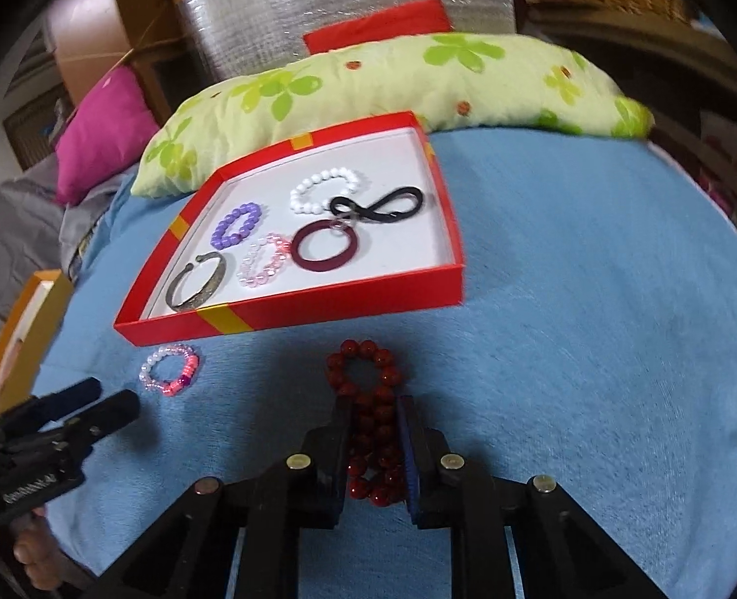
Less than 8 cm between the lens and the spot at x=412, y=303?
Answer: no
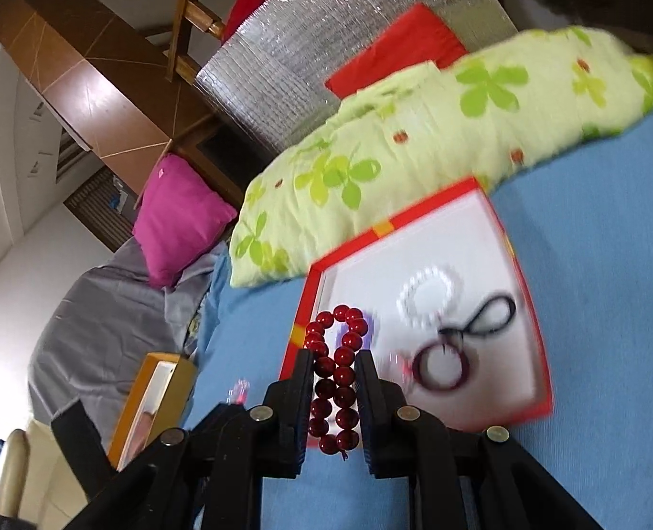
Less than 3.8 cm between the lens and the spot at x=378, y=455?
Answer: no
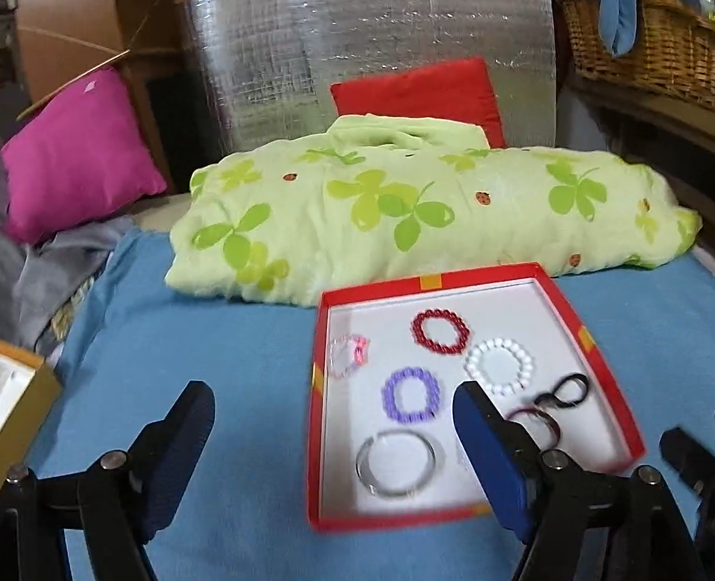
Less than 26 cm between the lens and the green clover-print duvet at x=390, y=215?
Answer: no
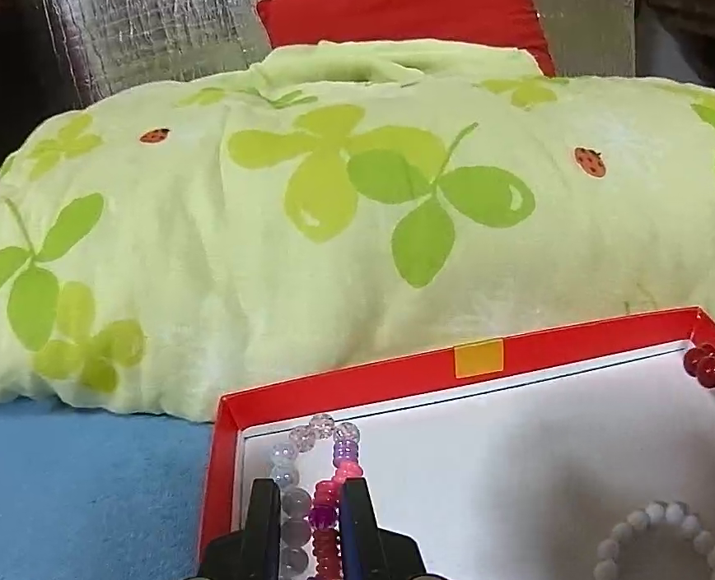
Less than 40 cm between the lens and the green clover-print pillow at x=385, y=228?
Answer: yes
